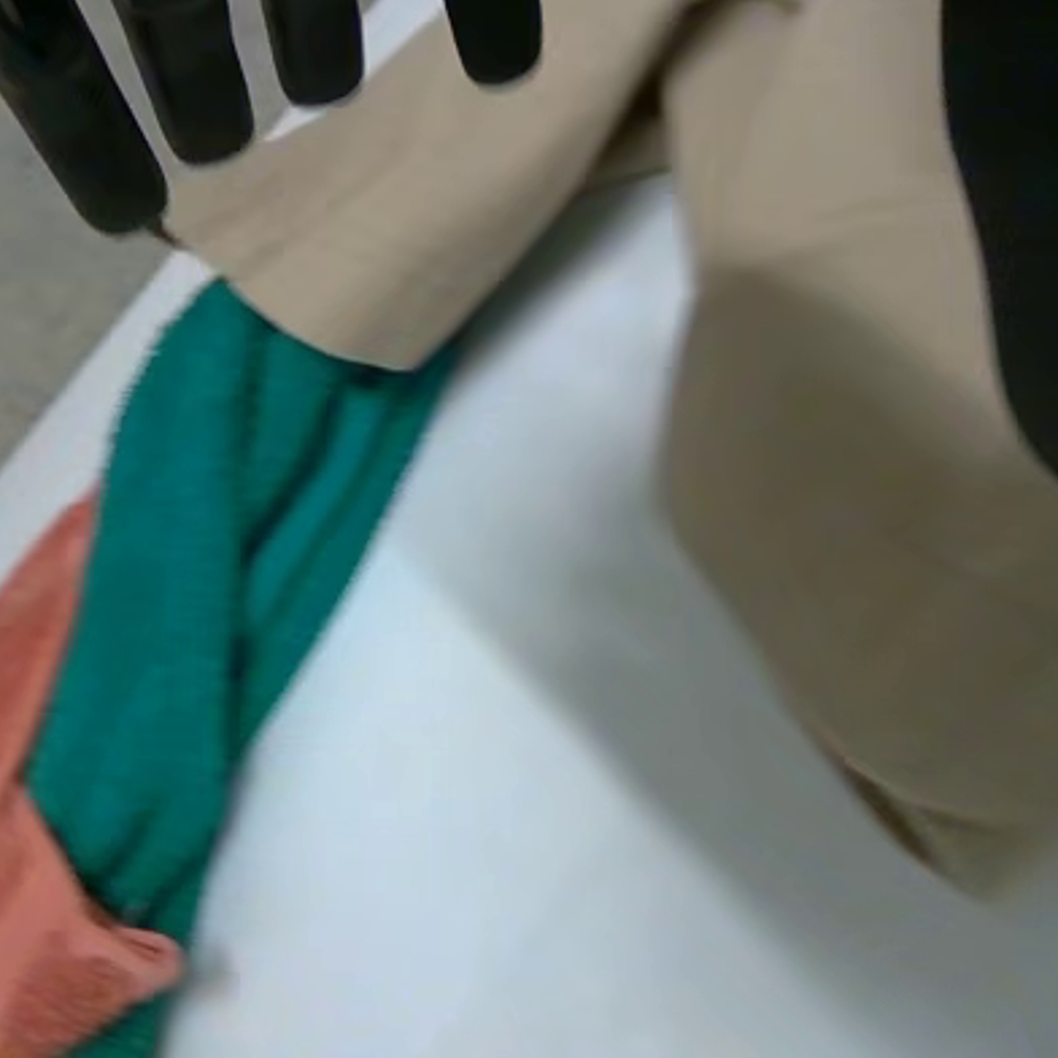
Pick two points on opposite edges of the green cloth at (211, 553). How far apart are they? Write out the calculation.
True size ≈ 16.3 cm
Edge pixels: (71, 861), (306, 348)
Size in the image = √((306 − 71)² + (861 − 348)²) = 564 px
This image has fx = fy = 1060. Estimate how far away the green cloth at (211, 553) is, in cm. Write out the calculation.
Distance from the camera = focal length × true size ÷ size in the image = 1060 × 16.3 ÷ 564 = 30.6 cm
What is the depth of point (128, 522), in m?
0.32
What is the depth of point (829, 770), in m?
0.22
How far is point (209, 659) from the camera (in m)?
0.30
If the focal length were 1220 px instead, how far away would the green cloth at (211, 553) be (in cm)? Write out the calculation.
Distance from the camera = focal length × true size ÷ size in the image = 1220 × 16.3 ÷ 564 = 35.3 cm
